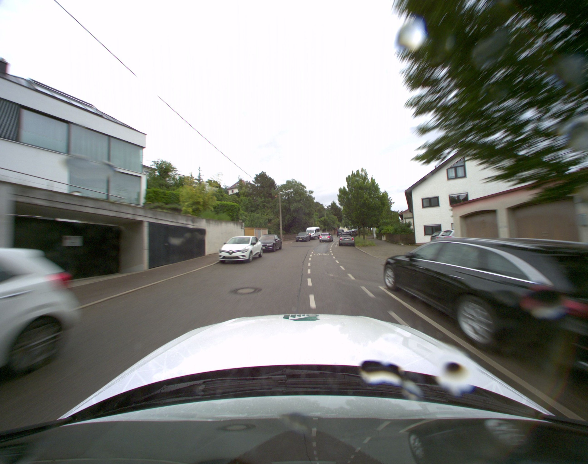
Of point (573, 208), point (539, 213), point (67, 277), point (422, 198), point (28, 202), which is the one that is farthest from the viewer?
point (422, 198)

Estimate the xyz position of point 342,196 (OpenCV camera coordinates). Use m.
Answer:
(5.20, -3.98, 25.87)

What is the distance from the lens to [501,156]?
14.8 feet

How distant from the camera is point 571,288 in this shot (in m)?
2.19

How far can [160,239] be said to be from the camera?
36.6 ft

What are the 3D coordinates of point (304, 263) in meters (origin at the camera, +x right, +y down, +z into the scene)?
(0.35, 1.72, 11.64)

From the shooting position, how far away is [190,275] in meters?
8.94

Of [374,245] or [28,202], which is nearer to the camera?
[28,202]

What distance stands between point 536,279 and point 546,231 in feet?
29.3

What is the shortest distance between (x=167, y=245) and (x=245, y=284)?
23.7ft

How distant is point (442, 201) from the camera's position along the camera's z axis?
20.9 m

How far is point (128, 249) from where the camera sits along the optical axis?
35.4 feet

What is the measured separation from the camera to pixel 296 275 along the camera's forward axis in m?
8.31

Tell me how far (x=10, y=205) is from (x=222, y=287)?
567 centimetres

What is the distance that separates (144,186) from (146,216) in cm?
1330

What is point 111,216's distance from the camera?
8.52 m

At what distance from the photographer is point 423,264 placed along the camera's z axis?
442 cm

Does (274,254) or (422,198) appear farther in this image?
(422,198)

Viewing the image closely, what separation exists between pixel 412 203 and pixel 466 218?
10.3 m

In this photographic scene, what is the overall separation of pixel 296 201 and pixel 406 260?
42.5 meters

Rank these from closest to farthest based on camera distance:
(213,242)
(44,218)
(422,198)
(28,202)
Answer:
(28,202) → (44,218) → (213,242) → (422,198)

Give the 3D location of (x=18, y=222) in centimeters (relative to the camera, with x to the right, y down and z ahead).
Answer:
(-732, -21, 576)

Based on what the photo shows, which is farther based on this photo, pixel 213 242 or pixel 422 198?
pixel 422 198
